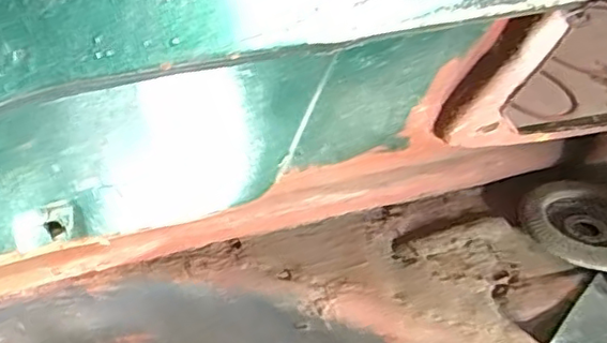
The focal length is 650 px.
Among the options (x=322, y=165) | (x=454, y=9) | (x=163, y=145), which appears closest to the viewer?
(x=454, y=9)

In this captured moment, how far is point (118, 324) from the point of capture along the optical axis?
424 millimetres

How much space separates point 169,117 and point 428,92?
0.168m

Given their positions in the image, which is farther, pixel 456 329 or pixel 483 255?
pixel 483 255

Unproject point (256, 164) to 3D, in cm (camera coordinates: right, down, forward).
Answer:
(-2.6, -0.4, 34.5)

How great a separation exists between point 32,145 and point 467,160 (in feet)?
1.001

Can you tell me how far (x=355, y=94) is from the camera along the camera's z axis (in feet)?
1.201

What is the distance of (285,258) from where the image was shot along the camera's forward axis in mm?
418

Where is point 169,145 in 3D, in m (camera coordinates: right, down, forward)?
(-0.064, -0.013, 0.306)

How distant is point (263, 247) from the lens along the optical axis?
42.2cm

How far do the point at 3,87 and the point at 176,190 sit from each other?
0.557 feet

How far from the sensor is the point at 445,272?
1.393 ft

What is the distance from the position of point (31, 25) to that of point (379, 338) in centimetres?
29.7

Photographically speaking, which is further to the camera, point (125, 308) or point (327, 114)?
point (125, 308)

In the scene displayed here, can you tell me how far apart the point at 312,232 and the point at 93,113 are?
200mm

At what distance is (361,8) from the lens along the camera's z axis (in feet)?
0.689

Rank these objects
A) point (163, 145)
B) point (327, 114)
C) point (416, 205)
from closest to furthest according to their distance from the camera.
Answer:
point (163, 145) → point (327, 114) → point (416, 205)

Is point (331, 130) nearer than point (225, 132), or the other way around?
point (225, 132)

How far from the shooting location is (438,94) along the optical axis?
15.55 inches

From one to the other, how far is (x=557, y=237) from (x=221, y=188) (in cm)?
23.0

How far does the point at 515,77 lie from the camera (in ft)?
1.196

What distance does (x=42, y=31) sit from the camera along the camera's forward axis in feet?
0.551

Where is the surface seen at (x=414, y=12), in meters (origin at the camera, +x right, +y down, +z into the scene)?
(0.036, -0.052, 0.220)
